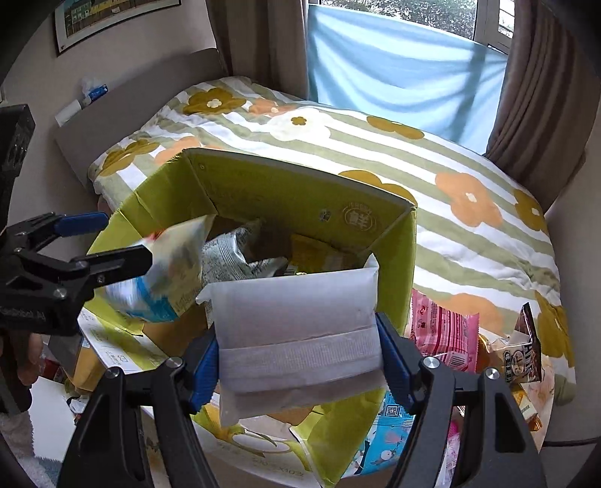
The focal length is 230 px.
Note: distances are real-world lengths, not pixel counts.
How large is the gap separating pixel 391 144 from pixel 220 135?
68.9 cm

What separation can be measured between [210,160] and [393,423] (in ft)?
1.183

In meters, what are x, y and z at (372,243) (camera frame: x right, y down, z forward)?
(0.083, -0.016, 0.259)

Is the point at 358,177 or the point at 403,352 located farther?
the point at 358,177

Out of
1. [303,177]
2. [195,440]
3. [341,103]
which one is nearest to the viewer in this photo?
[195,440]

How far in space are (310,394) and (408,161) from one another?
0.858 metres

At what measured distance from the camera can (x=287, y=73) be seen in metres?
1.053

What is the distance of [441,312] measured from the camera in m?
0.211

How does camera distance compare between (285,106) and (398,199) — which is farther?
(285,106)

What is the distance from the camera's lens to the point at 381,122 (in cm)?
87.3

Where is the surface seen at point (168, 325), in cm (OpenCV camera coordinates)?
(-17.5, 9.0, 25.9)

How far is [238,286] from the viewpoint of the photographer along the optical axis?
0.329 ft

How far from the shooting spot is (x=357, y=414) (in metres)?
0.134

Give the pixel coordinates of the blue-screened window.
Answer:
(394,64)

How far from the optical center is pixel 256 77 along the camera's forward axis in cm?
112.7

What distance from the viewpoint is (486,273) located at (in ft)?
1.632

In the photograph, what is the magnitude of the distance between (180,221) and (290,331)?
0.949 feet

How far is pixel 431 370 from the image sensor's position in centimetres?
6.5
